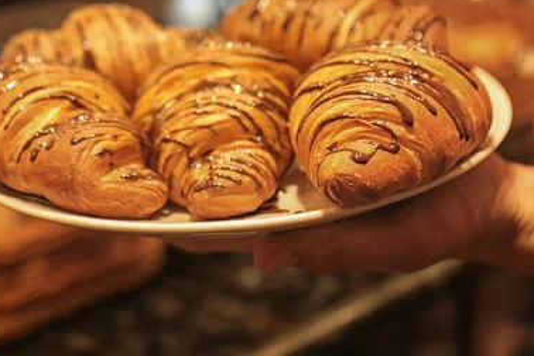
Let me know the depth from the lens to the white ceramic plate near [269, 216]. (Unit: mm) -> Its depth is about 642 millimeters.
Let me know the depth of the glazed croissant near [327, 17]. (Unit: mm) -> Its depth is about 749 millimeters.
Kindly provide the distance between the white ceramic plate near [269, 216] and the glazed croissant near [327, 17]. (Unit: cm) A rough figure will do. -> Around 15 centimeters, point to point.
